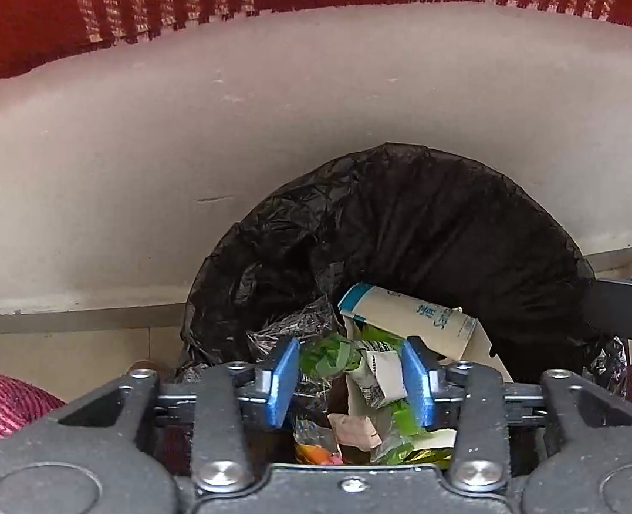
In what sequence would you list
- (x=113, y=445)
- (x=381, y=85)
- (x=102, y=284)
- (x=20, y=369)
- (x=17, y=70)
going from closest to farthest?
(x=113, y=445) < (x=17, y=70) < (x=381, y=85) < (x=102, y=284) < (x=20, y=369)

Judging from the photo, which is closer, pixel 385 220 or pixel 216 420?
pixel 216 420

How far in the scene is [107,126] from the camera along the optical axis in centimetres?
29.9

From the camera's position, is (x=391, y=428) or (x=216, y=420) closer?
(x=216, y=420)

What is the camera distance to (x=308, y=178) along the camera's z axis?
10.76 inches

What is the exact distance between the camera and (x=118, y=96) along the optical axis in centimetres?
27.6

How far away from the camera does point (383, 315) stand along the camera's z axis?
0.383m

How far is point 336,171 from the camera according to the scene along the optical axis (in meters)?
0.282

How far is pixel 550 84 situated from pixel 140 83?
1.031 feet

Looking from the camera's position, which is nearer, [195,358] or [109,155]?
[195,358]

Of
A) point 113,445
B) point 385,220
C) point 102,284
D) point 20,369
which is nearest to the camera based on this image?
point 113,445

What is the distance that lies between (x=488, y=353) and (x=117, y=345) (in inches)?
21.45

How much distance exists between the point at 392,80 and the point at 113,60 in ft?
0.643

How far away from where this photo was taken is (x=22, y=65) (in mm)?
179

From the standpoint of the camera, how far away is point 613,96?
0.311 m

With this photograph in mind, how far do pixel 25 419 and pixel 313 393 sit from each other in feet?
0.717

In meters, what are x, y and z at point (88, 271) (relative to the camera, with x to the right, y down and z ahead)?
(-0.284, 0.020, 0.495)

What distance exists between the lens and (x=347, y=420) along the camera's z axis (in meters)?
0.326

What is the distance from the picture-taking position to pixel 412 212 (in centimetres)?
33.8

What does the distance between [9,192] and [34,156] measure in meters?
0.067

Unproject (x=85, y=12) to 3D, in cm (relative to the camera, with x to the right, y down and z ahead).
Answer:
(-11.3, -11.4, 16.4)

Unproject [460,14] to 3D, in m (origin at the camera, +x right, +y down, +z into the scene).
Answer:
(0.092, -0.158, 0.243)

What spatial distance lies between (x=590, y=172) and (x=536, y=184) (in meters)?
0.074
